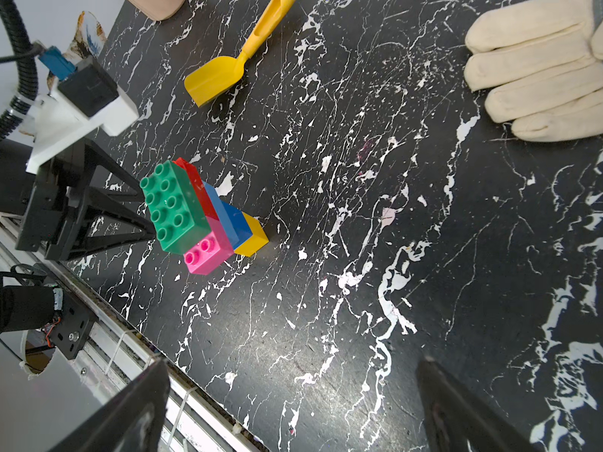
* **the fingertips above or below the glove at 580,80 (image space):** below
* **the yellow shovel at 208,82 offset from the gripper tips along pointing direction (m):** 0.36
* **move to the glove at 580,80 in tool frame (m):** 0.24 right, 0.10 up, 0.18 forward
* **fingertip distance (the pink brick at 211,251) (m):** 0.12
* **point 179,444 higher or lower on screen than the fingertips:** lower
